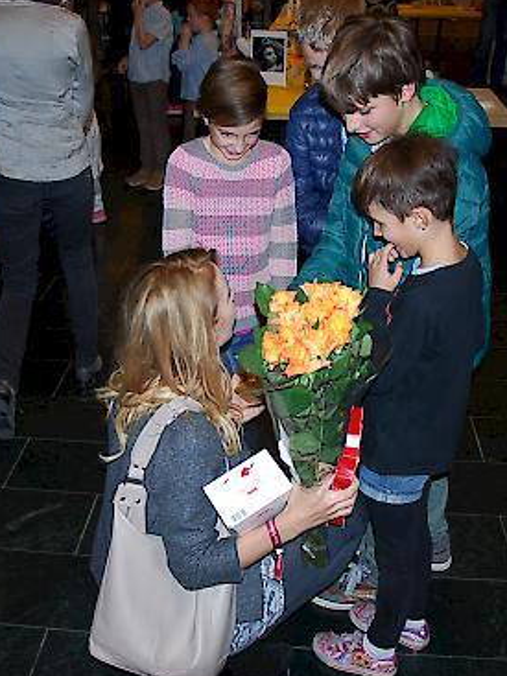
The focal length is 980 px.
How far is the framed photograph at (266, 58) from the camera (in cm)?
555.9
